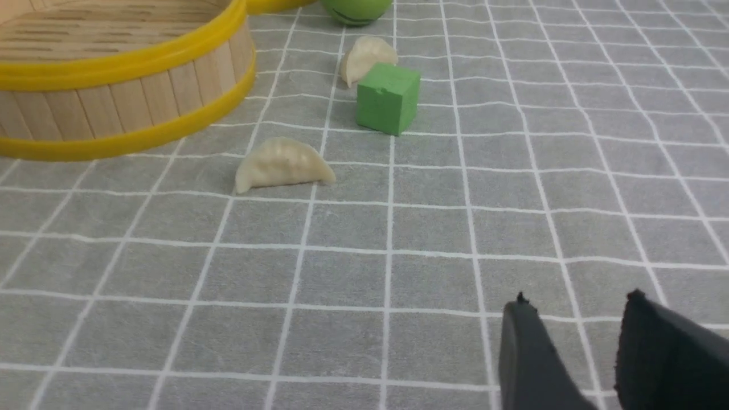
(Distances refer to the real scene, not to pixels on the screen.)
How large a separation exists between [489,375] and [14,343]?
0.709 feet

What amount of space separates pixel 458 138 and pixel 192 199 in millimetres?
185

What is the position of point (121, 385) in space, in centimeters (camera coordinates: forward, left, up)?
(22.3, 10.9, -7.3)

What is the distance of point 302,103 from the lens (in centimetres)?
39.3

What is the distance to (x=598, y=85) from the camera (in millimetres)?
430

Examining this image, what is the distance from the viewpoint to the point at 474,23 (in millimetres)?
515

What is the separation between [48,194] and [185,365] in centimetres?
16.0

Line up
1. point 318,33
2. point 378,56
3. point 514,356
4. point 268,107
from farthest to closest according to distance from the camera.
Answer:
point 318,33 → point 378,56 → point 268,107 → point 514,356

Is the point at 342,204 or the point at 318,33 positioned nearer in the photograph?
the point at 342,204

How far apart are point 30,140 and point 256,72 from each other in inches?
6.79

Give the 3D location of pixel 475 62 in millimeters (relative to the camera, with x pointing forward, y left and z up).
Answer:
(453, -88, 134)

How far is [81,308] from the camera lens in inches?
9.91

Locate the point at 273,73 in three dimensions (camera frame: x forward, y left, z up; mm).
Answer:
(428, 85, 117)

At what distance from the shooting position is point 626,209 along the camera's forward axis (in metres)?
0.320

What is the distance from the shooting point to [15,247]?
27.8cm

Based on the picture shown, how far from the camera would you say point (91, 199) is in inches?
12.19

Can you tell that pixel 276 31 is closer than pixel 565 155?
No

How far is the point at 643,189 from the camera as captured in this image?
0.335 meters

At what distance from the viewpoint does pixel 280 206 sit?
311mm

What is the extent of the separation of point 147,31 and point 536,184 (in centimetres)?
33.1

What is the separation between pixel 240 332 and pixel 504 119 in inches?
9.84

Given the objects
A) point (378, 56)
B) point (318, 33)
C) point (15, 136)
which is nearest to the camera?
point (15, 136)

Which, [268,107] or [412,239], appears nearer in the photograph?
[412,239]
